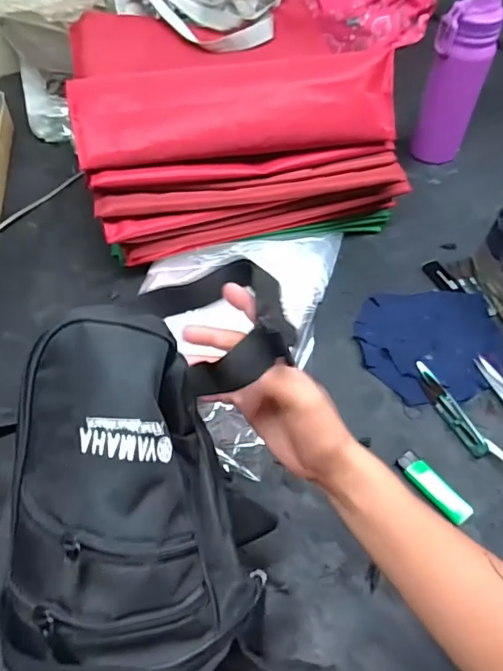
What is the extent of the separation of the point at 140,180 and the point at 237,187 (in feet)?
0.392

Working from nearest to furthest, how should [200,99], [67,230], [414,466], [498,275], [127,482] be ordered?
[127,482] → [414,466] → [200,99] → [498,275] → [67,230]

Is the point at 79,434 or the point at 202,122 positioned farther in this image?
the point at 202,122

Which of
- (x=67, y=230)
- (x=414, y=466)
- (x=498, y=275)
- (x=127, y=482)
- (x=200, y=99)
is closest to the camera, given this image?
(x=127, y=482)

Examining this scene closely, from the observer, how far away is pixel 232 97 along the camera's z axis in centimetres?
55.0

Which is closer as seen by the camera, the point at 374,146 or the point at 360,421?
the point at 360,421

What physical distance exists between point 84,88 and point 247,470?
0.450m

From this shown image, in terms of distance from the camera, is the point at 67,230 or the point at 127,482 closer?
the point at 127,482

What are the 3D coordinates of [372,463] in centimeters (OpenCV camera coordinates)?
(8.2, 8.7, 33.2)

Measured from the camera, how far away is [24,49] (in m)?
0.863

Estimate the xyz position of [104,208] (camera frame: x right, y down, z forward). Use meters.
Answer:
(-0.173, -0.148, 0.569)

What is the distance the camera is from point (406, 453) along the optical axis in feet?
1.666

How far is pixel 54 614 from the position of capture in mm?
262

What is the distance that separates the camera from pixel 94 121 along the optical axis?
535 millimetres

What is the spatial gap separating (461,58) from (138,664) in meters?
0.797

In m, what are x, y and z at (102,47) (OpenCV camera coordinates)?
(-0.217, -0.419, 0.714)

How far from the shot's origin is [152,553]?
0.272 metres

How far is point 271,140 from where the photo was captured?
58.4 centimetres

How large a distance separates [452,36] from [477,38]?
0.032 metres

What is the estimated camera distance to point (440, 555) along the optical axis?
320 mm

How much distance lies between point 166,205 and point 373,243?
0.993 ft

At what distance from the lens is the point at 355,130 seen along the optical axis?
60.3 cm

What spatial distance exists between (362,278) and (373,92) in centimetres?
22.8
